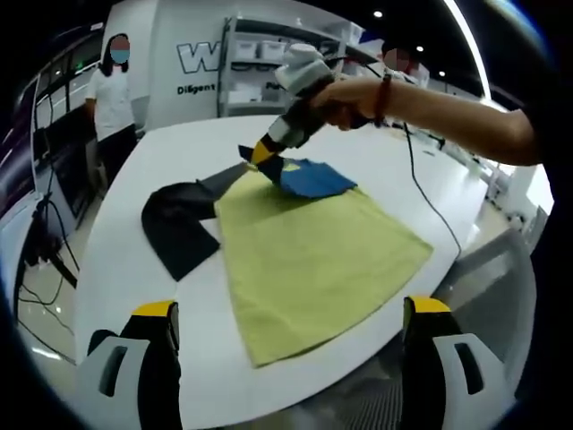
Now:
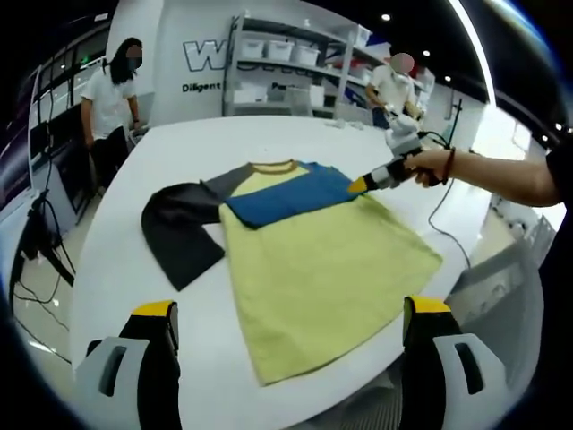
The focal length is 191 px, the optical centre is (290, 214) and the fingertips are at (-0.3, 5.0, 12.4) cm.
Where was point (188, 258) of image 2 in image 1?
[185, 251]
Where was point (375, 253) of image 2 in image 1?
[365, 243]
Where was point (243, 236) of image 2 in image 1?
[237, 229]
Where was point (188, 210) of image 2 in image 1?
[185, 208]
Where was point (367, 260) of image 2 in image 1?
[356, 249]
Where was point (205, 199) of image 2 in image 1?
[201, 196]
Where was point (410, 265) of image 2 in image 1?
[400, 254]
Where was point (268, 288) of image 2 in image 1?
[260, 275]
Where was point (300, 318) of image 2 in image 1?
[291, 303]
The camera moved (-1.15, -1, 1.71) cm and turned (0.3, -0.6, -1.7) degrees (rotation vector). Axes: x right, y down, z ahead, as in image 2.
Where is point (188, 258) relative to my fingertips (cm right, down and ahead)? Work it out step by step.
Match in image 1: (185, 251)
Lens distortion: too large to triangulate
Estimated depth ≈ 22.8 cm
Right of the camera ≈ -14.0 cm
Down from the camera ≈ 6.0 cm
From the fingertips = (right, down, depth) - fingertips = (-14.0, 6.0, 22.8) - (-0.3, 5.0, 12.4) = (-13.7, 1.0, 10.4) cm
If I closed now, would that point be between the fingertips? no
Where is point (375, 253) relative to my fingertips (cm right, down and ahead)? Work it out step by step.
Match in image 1: (365, 243)
Lens distortion: too large to triangulate
Estimated depth ≈ 28.4 cm
Right of the camera ≈ 13.8 cm
Down from the camera ≈ 6.4 cm
From the fingertips = (right, down, depth) - fingertips = (13.8, 6.4, 28.4) - (-0.3, 5.0, 12.4) = (14.1, 1.4, 16.0) cm
If I closed now, would that point be between the fingertips? no
